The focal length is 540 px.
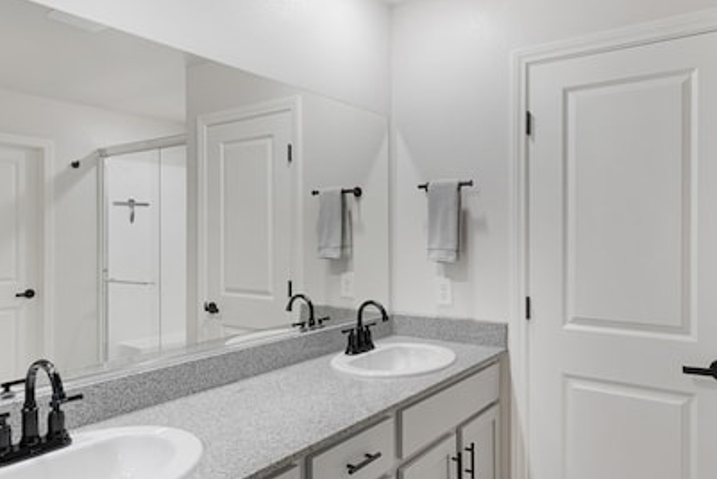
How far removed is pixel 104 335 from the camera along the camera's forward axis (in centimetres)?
161

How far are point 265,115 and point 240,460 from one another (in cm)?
125

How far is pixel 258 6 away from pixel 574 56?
4.06 feet

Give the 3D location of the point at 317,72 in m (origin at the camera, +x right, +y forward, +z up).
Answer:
(-0.17, 2.26, 0.71)

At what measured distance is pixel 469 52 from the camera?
2349 mm

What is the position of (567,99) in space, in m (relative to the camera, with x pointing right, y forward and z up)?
(0.84, 2.08, 0.56)

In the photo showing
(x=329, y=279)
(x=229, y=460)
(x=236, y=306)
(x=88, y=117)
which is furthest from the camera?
(x=329, y=279)

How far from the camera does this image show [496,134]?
2.27 metres

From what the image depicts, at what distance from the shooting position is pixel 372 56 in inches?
99.5

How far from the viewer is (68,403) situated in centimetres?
142

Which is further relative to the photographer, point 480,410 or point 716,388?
point 480,410

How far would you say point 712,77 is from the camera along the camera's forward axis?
69.6 inches

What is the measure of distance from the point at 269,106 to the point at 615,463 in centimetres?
189

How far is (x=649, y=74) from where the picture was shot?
6.21 ft

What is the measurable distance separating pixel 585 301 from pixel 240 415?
1.35 meters

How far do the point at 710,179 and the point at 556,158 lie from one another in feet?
1.79

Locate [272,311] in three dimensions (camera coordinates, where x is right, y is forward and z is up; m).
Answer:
(-0.32, 2.09, -0.27)

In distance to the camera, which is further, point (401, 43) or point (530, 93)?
point (401, 43)

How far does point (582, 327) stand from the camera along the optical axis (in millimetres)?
2071

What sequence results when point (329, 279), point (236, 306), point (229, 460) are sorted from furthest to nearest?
point (329, 279), point (236, 306), point (229, 460)

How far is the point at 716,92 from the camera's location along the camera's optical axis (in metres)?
1.76

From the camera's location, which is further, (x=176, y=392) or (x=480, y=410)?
(x=480, y=410)

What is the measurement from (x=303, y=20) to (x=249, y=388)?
56.3 inches
